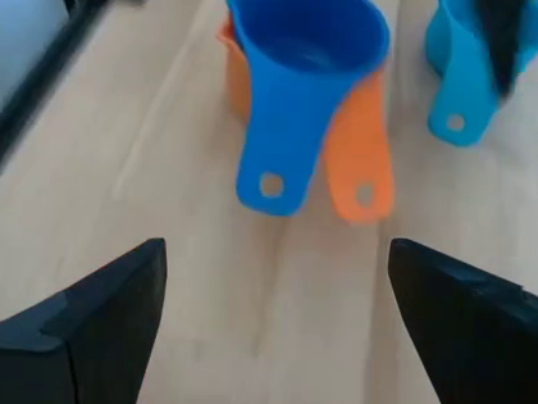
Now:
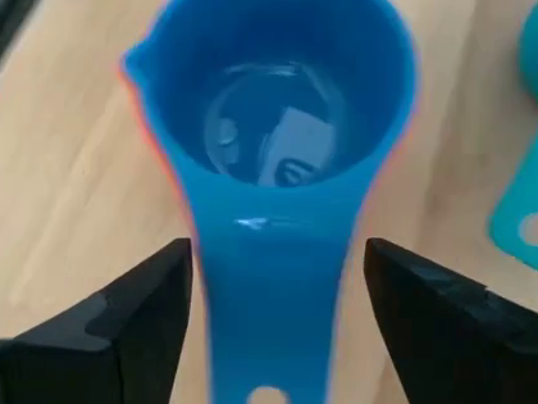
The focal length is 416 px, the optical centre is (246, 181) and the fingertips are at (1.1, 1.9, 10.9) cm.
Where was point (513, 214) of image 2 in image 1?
[441, 115]
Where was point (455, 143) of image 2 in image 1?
[398, 101]
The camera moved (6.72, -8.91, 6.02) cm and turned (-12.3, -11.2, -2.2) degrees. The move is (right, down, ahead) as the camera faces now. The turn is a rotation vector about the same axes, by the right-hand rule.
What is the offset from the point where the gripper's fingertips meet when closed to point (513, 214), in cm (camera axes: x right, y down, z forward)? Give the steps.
Match in image 1: (441, 115)
Lens distortion: small
Corrected for the turn = (441, 115) rotated by (12.3, 11.2, 2.2) degrees = (574, 14)
Disparity in y = 14 - 214 = -200 px
Pixels from centre = 14 - 181 = -167 px
Depth = (focal length · move down - pixels from centre · move ahead) / disparity = (416 · (-8.91) - (-167) · 6.02) / (-200) = (-3706.56 - (-1005.34)) / (-200) = -2701.22 / (-200) = 13.5 cm
Right of the camera = (x - centre x) · depth / focal length = (513 - 246) · 13.5 / 416 = 8.7 cm
Down from the camera = (y - centre y) · depth / focal length = (214 - 181) · 13.5 / 416 = 1.1 cm
From the fingertips = (right, down, depth) - fingertips = (8.7, 1.1, 13.5) - (1.1, 1.9, 10.9) = (7.6, -0.8, 2.6) cm
Would the fingertips close on that exact spot? no
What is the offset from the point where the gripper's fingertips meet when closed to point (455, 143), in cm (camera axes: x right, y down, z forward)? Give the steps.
Match in image 1: (398, 101)
Lens distortion: small
Corrected for the turn = (398, 101) rotated by (12.3, 11.2, 2.2) degrees = (520, -3)
Disparity in y = -3 - 143 = -146 px
Pixels from centre = -3 - 181 = -184 px
Depth = (focal length · move down - pixels from centre · move ahead) / disparity = (416 · (-8.91) - (-184) · 6.02) / (-146) = (-3706.56 - (-1107.68)) / (-146) = -2598.88 / (-146) = 17.8 cm
Right of the camera = (x - centre x) · depth / focal length = (455 - 246) · 17.8 / 416 = 8.9 cm
Down from the camera = (y - centre y) · depth / focal length = (143 - 181) · 17.8 / 416 = -1.6 cm
From the fingertips = (right, down, depth) - fingertips = (8.9, -1.6, 17.8) - (1.1, 1.9, 10.9) = (7.8, -3.5, 6.9) cm
Would the fingertips close on that exact spot? no
